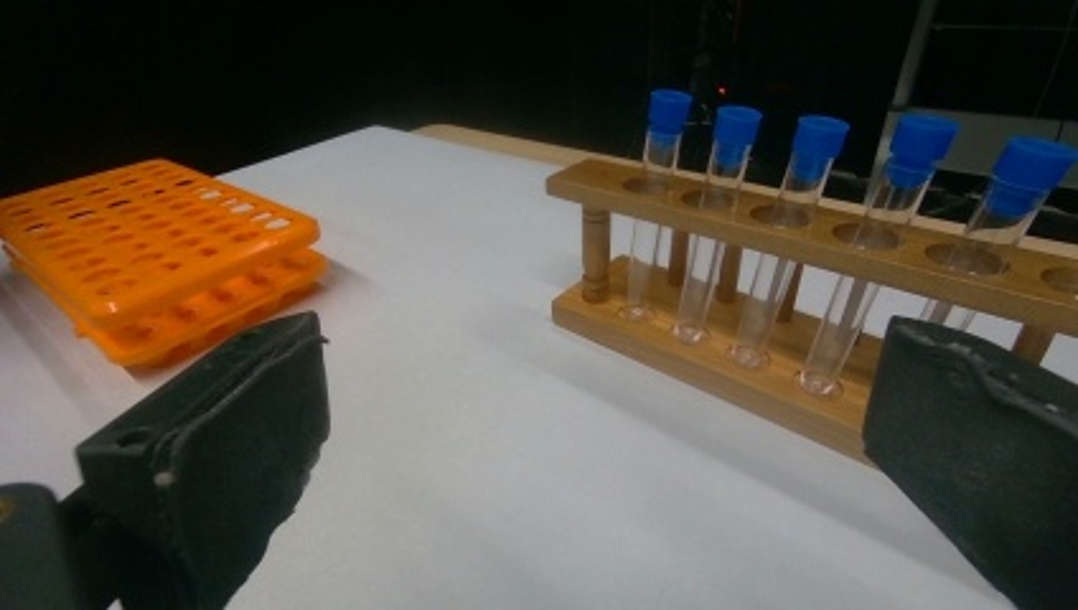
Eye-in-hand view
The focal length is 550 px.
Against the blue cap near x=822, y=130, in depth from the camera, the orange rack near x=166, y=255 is farther.
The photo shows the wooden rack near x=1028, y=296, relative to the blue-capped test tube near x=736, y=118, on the right.
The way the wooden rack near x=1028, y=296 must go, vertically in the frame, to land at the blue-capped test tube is up.
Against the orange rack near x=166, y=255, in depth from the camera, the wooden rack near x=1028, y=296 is closer.
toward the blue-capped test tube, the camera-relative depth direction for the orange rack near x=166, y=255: closer
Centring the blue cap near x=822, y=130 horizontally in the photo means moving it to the left.
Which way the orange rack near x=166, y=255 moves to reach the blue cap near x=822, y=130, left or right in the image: right.
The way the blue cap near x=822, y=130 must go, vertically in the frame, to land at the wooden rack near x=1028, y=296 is down.
